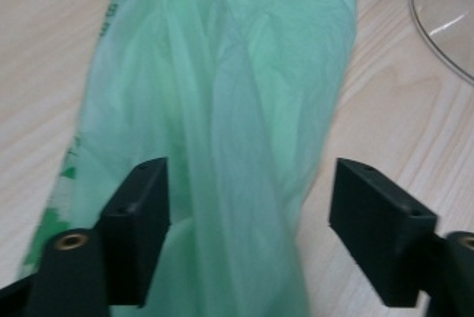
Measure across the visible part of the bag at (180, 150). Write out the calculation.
Actual span: about 10.6 cm
Edges: (76, 134), (316, 171)
Span in the image = sqrt((316 - 76)^2 + (171 - 134)^2) = 243 px
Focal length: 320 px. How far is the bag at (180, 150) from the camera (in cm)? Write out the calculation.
Distance = focal length * actual span / span in the image = 320 * 10.6 / 243 = 14.0 cm
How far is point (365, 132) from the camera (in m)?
0.149
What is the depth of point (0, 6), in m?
0.181
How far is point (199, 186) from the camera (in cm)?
12.0
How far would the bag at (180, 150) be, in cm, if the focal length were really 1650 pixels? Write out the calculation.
Distance = focal length * actual span / span in the image = 1650 * 10.6 / 243 = 72.0 cm
